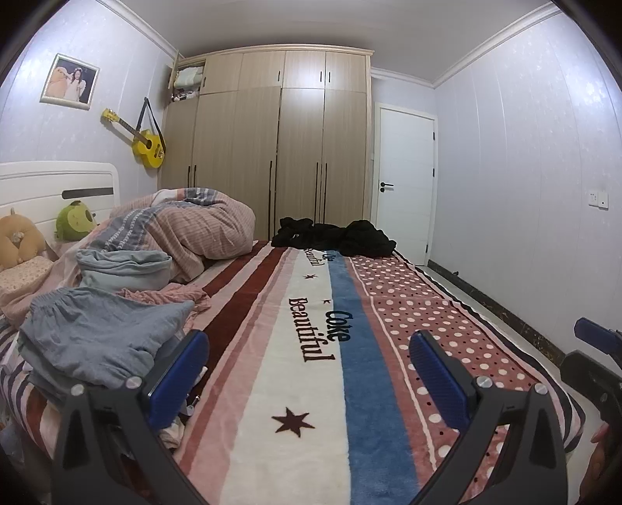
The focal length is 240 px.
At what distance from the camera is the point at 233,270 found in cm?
90.4

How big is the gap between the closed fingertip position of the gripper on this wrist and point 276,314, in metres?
0.46

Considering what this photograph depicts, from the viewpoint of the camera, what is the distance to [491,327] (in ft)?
1.55

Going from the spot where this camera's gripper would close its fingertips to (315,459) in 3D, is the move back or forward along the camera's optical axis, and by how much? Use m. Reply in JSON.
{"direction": "forward", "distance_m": 0.077}

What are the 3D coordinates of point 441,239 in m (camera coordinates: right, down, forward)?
(1.625, -0.263, 2.613)

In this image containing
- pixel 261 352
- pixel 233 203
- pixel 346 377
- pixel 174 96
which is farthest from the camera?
pixel 174 96

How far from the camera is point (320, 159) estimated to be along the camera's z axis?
2.06m

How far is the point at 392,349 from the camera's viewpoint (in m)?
0.42

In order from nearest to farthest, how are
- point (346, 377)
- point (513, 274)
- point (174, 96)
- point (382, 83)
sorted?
point (346, 377) < point (513, 274) < point (174, 96) < point (382, 83)

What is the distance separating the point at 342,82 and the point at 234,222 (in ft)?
6.24

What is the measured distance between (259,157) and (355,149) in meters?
0.90

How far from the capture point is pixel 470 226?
2013 mm

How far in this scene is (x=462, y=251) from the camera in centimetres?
217.1

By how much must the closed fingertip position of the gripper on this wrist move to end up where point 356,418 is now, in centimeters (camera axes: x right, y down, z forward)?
(6.4, 18.0, 13.9)

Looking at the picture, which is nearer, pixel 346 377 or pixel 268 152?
pixel 346 377

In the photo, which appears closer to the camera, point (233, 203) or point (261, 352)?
point (261, 352)

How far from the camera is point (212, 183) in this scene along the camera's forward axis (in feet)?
6.84

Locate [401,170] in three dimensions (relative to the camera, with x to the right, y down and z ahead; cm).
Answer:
(113.1, -111.5, 263.4)

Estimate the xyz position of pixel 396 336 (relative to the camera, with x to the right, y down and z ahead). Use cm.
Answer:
(18.6, 16.2, 47.0)

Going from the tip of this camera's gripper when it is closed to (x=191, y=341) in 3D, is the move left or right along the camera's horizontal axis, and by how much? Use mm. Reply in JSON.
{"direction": "left", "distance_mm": 53}

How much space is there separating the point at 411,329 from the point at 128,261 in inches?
28.14

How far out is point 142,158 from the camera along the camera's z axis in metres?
1.71

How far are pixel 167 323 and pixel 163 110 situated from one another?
271.7cm

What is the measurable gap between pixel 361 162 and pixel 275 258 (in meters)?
1.51

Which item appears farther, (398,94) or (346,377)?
(398,94)

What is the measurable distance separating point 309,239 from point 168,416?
1.24 m

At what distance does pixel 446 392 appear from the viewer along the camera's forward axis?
0.07 metres
